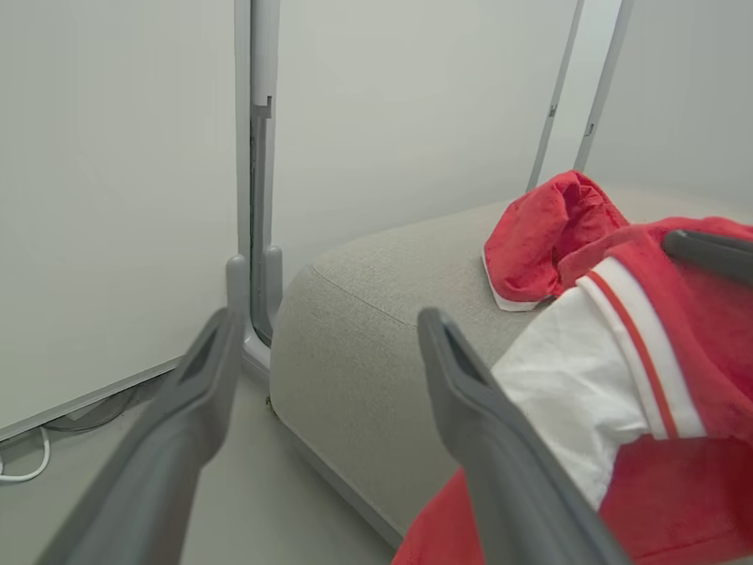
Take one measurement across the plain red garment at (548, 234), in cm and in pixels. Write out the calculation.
Actual span ≈ 13.9 cm
Endpoints: (492, 291), (598, 185)
Apparent span = √((598 - 492)² + (291 - 185)²) = 150 px
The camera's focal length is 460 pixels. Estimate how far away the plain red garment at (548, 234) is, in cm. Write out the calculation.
Depth = focal length × actual span / apparent span = 460 × 13.9 / 150 = 42.6 cm
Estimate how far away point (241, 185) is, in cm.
74.8
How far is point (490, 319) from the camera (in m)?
0.431
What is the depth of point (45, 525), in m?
0.578
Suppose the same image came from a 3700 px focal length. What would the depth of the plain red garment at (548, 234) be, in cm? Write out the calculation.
Depth = focal length × actual span / apparent span = 3700 × 13.9 / 150 = 342.9 cm
